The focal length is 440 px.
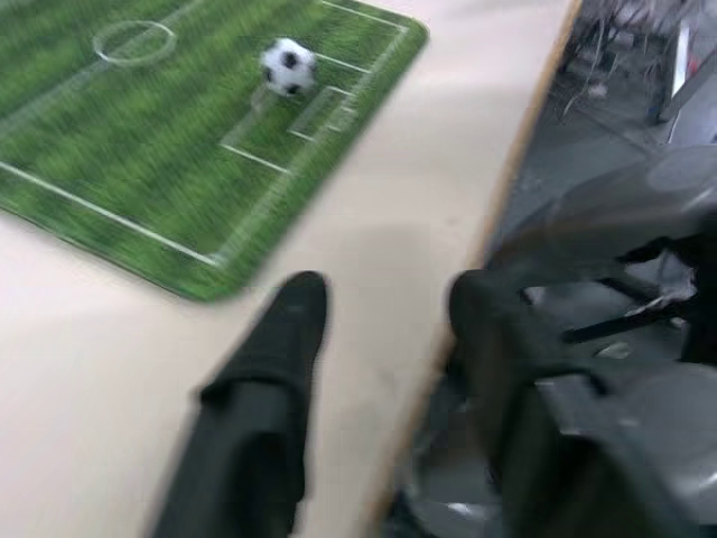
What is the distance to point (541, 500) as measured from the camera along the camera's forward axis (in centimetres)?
7.6

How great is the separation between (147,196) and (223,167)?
30mm

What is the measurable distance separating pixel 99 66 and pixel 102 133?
5.1 centimetres

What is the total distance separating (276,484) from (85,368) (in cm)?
8.4

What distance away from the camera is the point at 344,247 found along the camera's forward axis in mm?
156

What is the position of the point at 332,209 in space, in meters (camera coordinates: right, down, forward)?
(-0.010, -0.023, 0.166)

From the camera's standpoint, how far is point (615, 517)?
0.063 meters

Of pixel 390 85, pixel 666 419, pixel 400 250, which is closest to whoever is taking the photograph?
pixel 400 250

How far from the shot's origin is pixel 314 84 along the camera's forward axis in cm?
20.7

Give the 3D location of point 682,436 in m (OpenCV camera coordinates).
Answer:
(0.203, 0.104, 0.274)

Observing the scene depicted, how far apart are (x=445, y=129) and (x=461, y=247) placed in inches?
2.58

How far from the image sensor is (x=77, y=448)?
11.5 centimetres

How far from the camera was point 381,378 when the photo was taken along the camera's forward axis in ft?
0.427

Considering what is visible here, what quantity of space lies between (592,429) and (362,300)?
0.084 m

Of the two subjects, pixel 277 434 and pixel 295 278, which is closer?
pixel 277 434

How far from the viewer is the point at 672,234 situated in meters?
0.416

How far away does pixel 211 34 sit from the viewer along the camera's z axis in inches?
8.97

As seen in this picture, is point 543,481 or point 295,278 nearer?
point 543,481

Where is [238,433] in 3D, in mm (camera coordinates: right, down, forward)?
(-19, 25, 68)

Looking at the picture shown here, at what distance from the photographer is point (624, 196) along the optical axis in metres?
0.453

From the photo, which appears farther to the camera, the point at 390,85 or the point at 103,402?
the point at 390,85

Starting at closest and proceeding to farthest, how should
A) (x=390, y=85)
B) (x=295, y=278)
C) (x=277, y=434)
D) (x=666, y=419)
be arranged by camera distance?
(x=277, y=434), (x=295, y=278), (x=390, y=85), (x=666, y=419)

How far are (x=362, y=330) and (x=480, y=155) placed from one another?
0.098 m
